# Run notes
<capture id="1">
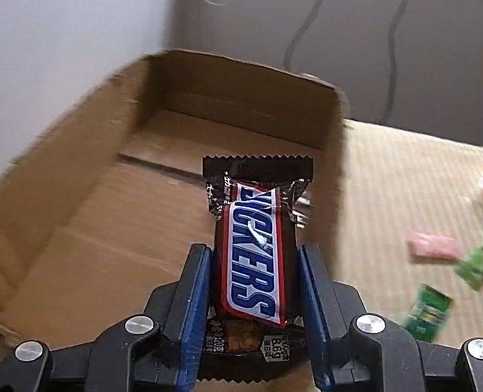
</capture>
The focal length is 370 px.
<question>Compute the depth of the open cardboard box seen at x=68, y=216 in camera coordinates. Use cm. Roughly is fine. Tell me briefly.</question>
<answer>23 cm or so.</answer>
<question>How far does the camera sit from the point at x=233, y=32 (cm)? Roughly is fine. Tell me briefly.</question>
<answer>60 cm or so.</answer>
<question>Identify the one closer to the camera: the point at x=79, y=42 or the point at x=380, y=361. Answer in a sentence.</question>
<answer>It's the point at x=380, y=361.</answer>
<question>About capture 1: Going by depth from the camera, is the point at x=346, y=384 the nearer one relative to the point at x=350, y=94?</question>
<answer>Yes</answer>
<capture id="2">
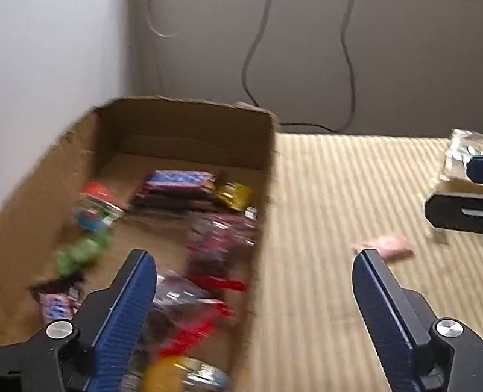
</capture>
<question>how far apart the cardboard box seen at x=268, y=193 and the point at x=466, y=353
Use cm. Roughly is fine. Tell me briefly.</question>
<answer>Straight line: 18 cm.</answer>
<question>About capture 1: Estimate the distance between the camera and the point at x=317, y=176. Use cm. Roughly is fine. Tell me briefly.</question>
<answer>Roughly 28 cm.</answer>
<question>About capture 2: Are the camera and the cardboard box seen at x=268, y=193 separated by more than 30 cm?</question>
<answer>No</answer>
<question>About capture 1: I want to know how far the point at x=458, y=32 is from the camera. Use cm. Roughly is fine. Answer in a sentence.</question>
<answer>It's about 54 cm away.</answer>
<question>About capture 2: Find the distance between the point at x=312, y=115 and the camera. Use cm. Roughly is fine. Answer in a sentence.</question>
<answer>The depth is 70 cm.</answer>
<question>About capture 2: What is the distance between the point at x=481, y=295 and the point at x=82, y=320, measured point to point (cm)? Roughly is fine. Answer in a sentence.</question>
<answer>The distance is about 28 cm.</answer>
